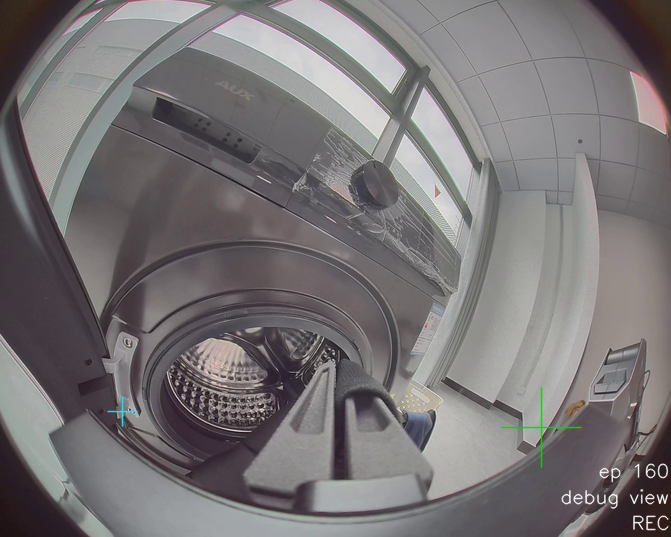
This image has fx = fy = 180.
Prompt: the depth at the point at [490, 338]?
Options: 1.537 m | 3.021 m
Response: 1.537 m

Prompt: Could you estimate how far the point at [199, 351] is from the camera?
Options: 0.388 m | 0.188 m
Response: 0.388 m

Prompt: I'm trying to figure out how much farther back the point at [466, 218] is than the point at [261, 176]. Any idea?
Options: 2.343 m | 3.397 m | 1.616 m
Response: 1.616 m

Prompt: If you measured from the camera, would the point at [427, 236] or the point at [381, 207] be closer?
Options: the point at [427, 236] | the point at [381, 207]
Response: the point at [381, 207]

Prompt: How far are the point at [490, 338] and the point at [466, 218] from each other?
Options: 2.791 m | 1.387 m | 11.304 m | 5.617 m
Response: 1.387 m

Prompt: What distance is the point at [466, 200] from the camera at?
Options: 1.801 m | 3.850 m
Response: 1.801 m

